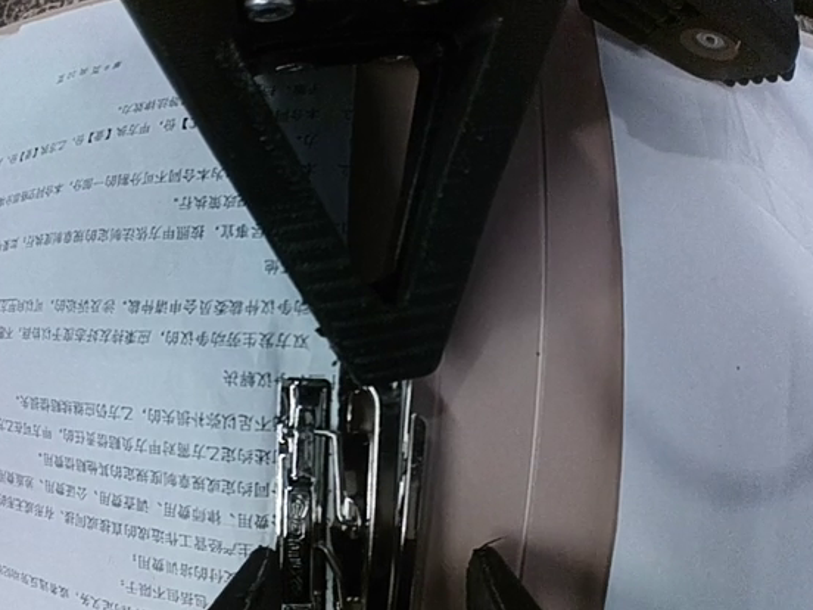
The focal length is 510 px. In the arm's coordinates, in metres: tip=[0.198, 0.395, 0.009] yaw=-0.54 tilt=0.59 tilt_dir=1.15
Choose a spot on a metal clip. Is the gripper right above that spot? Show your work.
Metal clip: pixel (349, 478)
Going straight down, the gripper lands at: (376, 569)
Gap right in the picture ~ -0.005 m
Gap up in the picture ~ 0.020 m
Picture right, in the arm's axes = (cos(yaw), sin(yaw)) = (cos(-0.54), sin(-0.54)) = (0.858, -0.514)
Picture up, in the arm's axes = (-sin(yaw), cos(yaw)) = (0.514, 0.858)
Move = gap right * picture right + gap up * picture up = -0.005 * (0.858, -0.514) + 0.020 * (0.514, 0.858) = (0.006, 0.020) m
New position = tip + move = (0.198, 0.395) + (0.006, 0.020) = (0.204, 0.415) m
Length of the move = sqrt(0.006**2 + 0.020**2) = 0.021 m
Lined up (within 0.02 m)? 0.021 >= 0.02, so no
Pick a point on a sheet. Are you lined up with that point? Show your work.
Sheet: pixel (114, 321)
Going straight down, the gripper lands at: (376, 569)
Gap right in the picture ~ -0.063 m
Gap up in the picture ~ 0.053 m
Picture right, in the arm's axes = (cos(yaw), sin(yaw)) = (cos(-0.54), sin(-0.54)) = (0.858, -0.514)
Picture up, in the arm's axes = (-sin(yaw), cos(yaw)) = (0.514, 0.858)
Move = gap right * picture right + gap up * picture up = -0.063 * (0.858, -0.514) + 0.053 * (0.514, 0.858) = (-0.027, 0.078) m
New position = tip + move = (0.198, 0.395) + (-0.027, 0.078) = (0.171, 0.473) m
Length of the move = sqrt((-0.027)**2 + 0.078**2) = 0.083 m
Lined up (within 0.02 m)? 0.083 >= 0.02, so no
